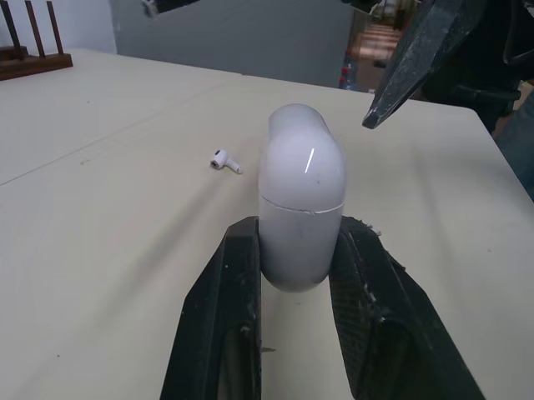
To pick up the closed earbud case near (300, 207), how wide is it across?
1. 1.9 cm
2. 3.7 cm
1
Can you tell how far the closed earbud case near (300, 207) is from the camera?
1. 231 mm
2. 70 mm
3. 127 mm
2
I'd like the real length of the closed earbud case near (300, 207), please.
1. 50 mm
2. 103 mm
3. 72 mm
1
